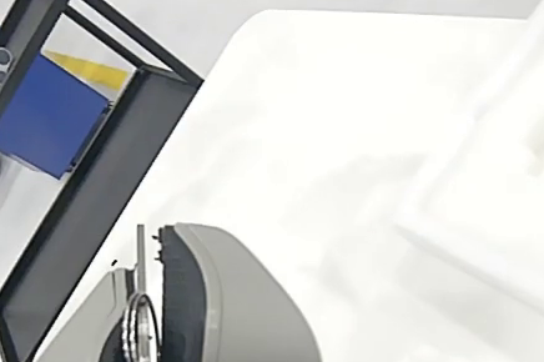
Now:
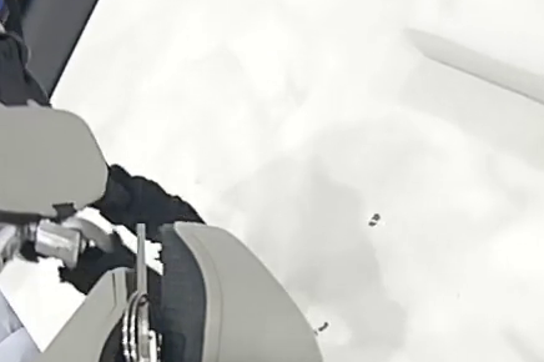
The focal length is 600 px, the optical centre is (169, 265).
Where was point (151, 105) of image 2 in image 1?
hidden
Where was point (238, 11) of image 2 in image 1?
[266, 187]
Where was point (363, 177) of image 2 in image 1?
[358, 346]
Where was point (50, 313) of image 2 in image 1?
out of view
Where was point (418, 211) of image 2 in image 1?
out of view
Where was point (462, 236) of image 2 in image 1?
out of view
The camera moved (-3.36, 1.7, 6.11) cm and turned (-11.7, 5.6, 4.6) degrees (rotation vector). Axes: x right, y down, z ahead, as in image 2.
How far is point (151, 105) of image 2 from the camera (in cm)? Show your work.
Match in image 1: hidden, so can't triangulate
Estimated depth ≈ 59.2 cm
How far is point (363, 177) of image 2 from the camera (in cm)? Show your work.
Match in image 1: (358, 346)
Lens distortion: small
Corrected for the turn = (358, 346) rotated by (11.7, -5.6, -4.6) degrees = (295, 210)
Disparity in x = 295 − 363 = -68 px
Pixels from centre = 295 − 169 = 126 px
Depth = (focal length × move right − pixels from centre × move ahead) ÷ disparity = (600 × (-3.36) − 126 × 6.11) ÷ (-68) = (-2016 − 769.86) ÷ (-68) = -2785.86 ÷ (-68) = 41.0 cm
